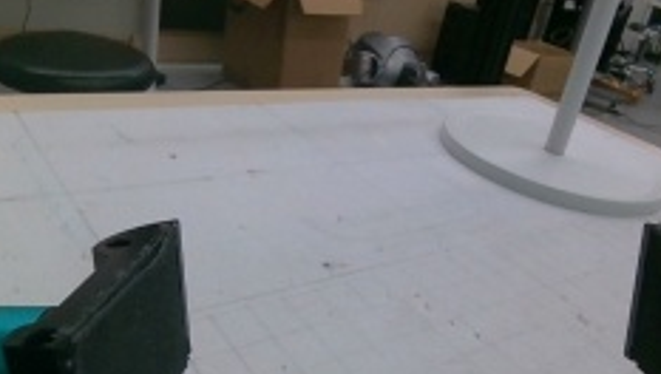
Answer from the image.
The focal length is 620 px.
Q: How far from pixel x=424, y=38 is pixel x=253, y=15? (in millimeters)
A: approximately 1220 mm
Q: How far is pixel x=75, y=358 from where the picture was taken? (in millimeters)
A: approximately 63 mm
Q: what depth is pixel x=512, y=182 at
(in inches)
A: approximately 19.3 in
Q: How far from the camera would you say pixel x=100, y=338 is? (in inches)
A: approximately 2.7 in
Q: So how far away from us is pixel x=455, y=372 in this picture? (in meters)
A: approximately 0.276 m
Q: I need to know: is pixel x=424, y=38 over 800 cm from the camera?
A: no
